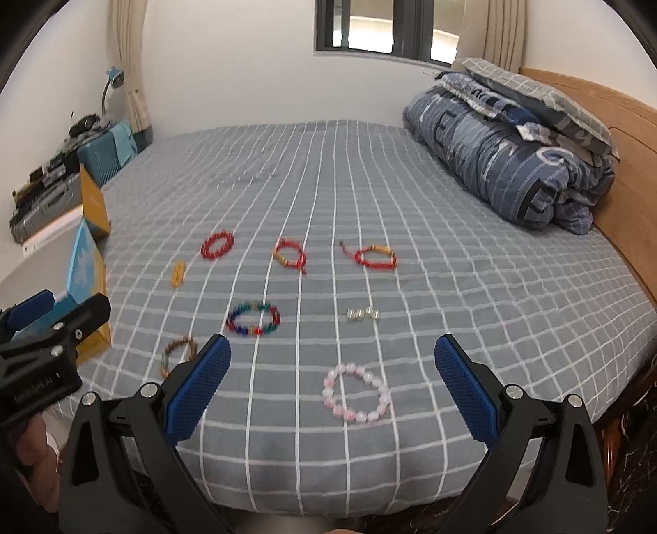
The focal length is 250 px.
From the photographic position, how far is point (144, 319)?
11.52 inches

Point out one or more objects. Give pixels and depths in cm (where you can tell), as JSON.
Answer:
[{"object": "wooden headboard", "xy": [621, 170]}, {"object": "pink bead bracelet", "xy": [355, 392]}, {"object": "folded blue quilt", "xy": [506, 164], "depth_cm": 49.7}, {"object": "grey checked bedsheet", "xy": [451, 287], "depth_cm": 36.9}]

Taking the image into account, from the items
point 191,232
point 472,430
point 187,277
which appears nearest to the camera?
point 472,430

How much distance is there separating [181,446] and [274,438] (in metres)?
0.104

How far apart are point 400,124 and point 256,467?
1388 mm

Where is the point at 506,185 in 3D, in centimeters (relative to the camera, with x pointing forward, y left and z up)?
(51.3, -43.3, 21.0)

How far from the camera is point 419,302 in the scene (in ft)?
1.137

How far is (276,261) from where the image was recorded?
15.73 inches

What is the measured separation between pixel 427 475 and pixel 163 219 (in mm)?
703

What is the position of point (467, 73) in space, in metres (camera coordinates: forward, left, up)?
(0.712, -0.548, 0.811)

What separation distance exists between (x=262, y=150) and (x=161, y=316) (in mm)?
820

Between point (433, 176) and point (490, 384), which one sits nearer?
point (490, 384)

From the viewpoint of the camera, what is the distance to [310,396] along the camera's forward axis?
0.789 ft

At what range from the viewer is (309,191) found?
644 mm

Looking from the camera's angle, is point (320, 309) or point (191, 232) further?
point (191, 232)

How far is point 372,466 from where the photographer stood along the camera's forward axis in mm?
182

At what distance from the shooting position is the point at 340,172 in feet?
2.507

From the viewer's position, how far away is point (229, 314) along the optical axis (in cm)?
31.4
